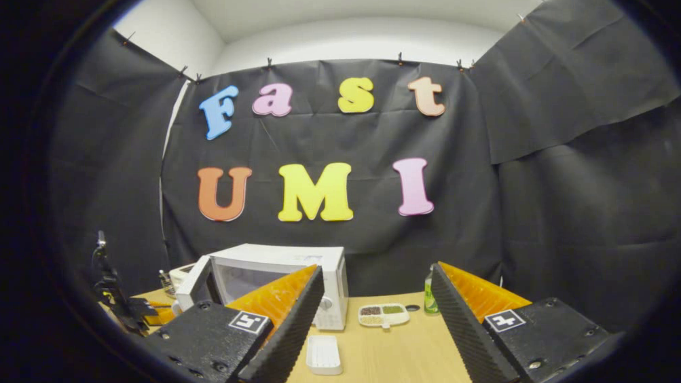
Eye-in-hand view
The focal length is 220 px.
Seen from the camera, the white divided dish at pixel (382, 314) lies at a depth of 61.0 cm.
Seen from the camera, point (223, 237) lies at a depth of 96.6 cm.
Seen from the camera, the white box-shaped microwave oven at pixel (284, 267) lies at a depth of 56.8 cm.
